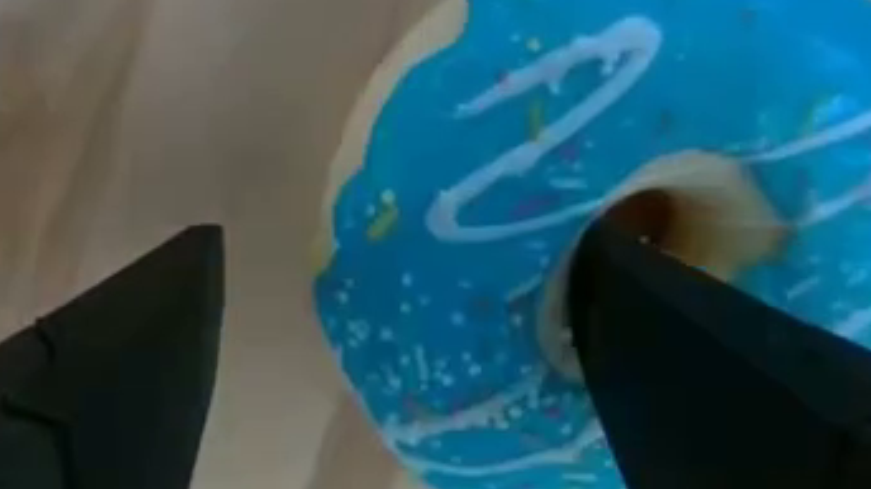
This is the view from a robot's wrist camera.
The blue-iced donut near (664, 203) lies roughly 3cm from the fingertips.
